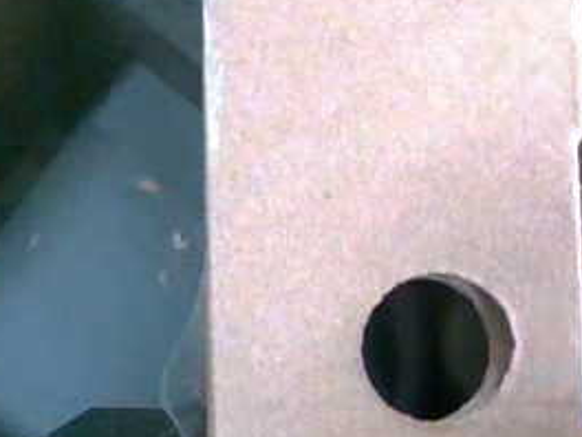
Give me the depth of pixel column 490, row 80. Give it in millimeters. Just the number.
128
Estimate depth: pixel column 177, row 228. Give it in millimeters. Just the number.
527
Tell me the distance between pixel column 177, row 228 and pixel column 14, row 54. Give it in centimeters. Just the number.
12.1
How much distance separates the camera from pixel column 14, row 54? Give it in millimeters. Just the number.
514
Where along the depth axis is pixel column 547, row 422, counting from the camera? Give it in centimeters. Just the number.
12.2
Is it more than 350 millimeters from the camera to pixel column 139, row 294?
yep
